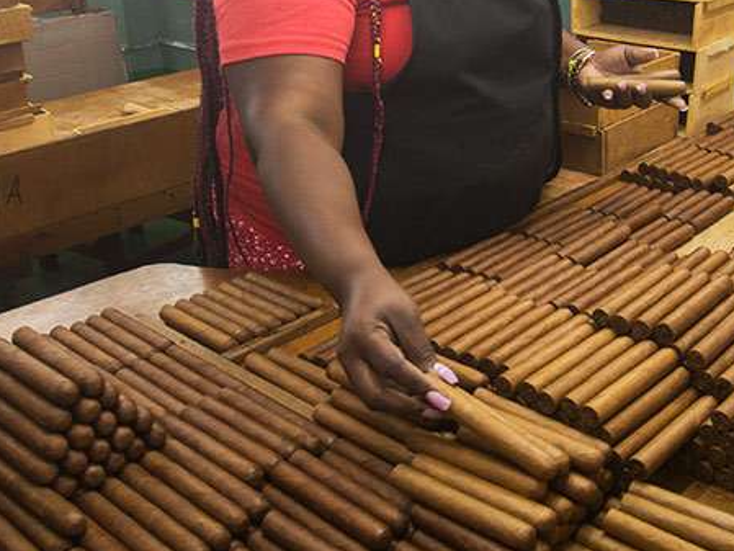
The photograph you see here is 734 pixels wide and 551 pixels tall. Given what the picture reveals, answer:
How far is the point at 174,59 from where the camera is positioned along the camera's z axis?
1207 cm

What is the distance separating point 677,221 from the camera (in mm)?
3288

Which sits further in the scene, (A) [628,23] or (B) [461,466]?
(A) [628,23]

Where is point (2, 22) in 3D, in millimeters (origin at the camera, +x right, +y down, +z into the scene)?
(-1822, -1266, 4822)

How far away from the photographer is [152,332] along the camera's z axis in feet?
8.69

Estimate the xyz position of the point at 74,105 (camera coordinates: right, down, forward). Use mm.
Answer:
(-1982, -1152, 6578)

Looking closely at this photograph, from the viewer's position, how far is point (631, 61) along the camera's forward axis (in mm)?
3685

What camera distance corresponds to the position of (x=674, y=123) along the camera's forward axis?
4.18 metres

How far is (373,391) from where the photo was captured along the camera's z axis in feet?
6.84

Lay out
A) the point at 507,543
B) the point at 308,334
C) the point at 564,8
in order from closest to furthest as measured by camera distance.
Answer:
the point at 507,543 < the point at 308,334 < the point at 564,8

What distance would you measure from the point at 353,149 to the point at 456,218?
0.42 meters

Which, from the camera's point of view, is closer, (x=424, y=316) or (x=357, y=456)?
(x=357, y=456)

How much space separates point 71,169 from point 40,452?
3083mm

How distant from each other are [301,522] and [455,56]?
143 centimetres

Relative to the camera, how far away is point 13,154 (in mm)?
4594

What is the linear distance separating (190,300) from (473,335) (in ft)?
2.91

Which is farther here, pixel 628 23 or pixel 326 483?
pixel 628 23

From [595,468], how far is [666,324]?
23.0 inches

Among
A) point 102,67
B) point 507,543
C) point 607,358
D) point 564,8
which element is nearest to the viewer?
point 507,543

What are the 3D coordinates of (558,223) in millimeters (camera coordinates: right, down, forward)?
(611, -173, 3225)

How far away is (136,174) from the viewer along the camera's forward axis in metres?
5.20

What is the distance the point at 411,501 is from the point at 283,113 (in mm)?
1005

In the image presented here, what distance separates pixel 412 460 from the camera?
2022mm
